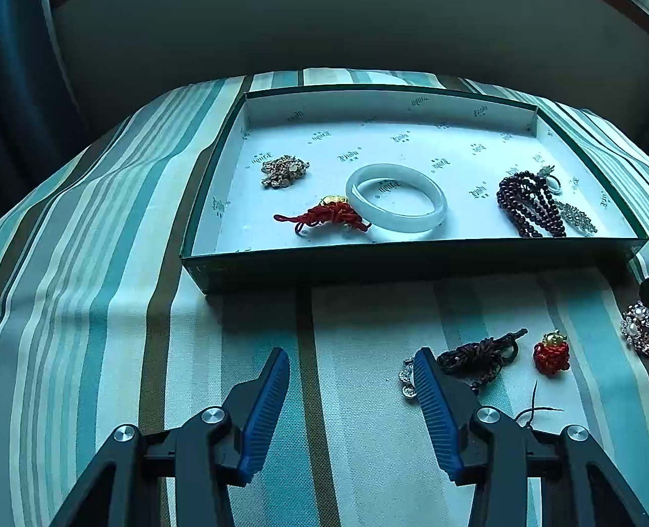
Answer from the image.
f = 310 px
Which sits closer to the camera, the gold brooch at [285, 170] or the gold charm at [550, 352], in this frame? the gold charm
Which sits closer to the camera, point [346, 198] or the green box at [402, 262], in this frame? the green box at [402, 262]
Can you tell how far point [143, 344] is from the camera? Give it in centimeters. 15.4 centimeters
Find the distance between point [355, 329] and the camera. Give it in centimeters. 15.6 centimeters
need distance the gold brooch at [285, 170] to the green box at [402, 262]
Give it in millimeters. 119 millimeters
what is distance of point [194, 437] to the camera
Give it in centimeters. 6.2 centimeters
